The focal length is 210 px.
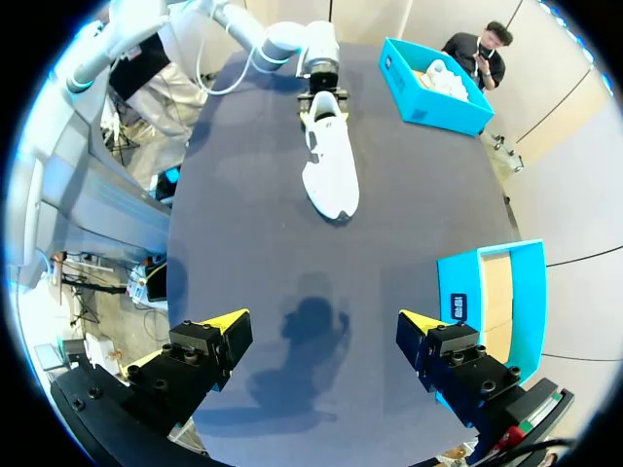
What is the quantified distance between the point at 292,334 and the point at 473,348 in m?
0.370

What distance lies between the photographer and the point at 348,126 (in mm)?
488

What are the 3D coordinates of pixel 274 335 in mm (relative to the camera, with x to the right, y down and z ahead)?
(-104, 195, 376)

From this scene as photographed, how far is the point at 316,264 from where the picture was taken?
0.411 metres

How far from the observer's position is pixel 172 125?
103.7 centimetres

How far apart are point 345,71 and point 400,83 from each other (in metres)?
0.225

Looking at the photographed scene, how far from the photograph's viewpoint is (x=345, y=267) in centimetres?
41.1

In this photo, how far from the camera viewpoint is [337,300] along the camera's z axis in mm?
397

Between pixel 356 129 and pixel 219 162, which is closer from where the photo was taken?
pixel 219 162

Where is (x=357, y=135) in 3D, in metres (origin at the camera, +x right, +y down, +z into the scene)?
(0.084, -0.270, 0.483)

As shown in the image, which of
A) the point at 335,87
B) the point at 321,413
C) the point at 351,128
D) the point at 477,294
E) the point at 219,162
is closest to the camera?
the point at 477,294

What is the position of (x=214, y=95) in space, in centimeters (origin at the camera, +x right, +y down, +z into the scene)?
(-39.0, -50.5, 51.2)

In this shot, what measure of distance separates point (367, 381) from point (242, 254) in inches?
15.19

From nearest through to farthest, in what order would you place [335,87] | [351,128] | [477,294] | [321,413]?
1. [477,294]
2. [321,413]
3. [335,87]
4. [351,128]

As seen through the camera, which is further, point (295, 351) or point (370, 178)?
point (370, 178)

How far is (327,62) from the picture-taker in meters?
0.363

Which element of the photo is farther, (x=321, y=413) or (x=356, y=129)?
(x=356, y=129)

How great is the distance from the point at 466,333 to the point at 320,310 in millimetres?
346

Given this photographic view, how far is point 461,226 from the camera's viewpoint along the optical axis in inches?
17.43

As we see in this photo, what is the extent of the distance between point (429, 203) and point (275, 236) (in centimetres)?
36.8

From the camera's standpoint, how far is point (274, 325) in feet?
1.247

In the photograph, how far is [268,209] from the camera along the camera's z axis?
43.0 cm

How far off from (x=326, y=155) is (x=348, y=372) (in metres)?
0.445
